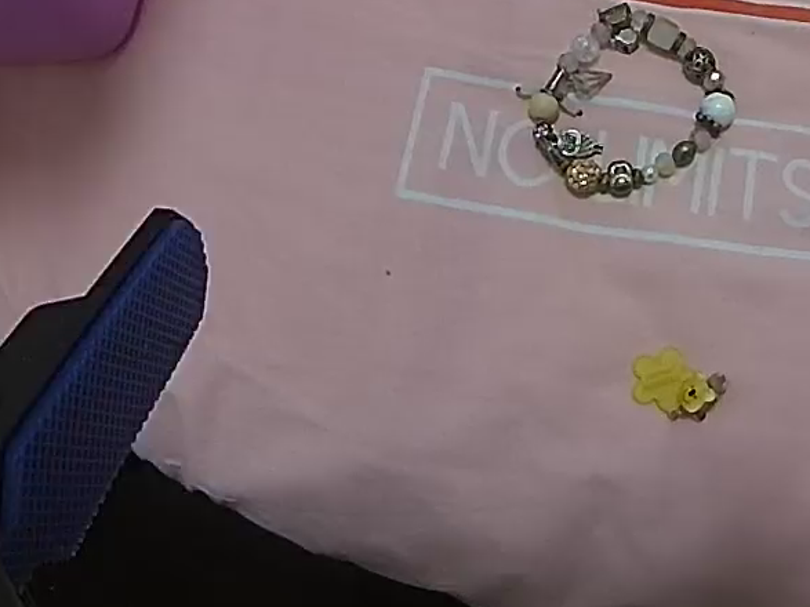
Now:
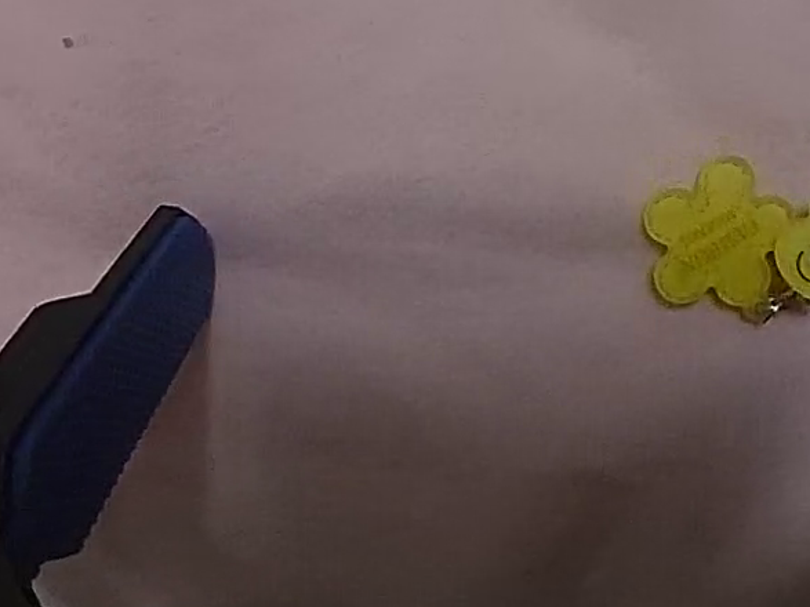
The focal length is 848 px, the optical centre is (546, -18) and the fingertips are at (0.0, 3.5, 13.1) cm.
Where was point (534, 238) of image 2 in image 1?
[587, 373]
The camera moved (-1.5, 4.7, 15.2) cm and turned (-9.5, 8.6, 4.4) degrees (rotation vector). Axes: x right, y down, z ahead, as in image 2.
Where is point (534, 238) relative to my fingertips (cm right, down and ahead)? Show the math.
Match in image 1: (587, 373)
Lens distortion: too large to triangulate
Depth: about 10.2 cm
Right of the camera = (x - centre x) * depth / focal length = (534 - 546) * 10.2 / 848 = -0.1 cm
Down from the camera = (y - centre y) * depth / focal length = (238 - (-18)) * 10.2 / 848 = 3.1 cm
From the fingertips = (right, down, depth) - fingertips = (-0.1, 3.1, 10.2) - (0.0, 3.5, 13.1) = (-0.1, -0.4, -2.9) cm
Between the fingers? maybe
